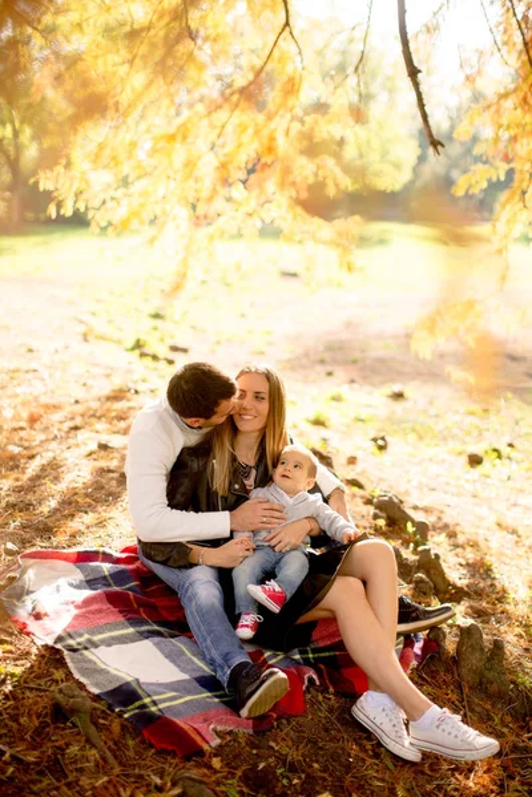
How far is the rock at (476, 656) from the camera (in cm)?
299.2
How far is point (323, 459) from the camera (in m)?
5.367
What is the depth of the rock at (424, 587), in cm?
362.9
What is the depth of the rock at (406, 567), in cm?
380.5
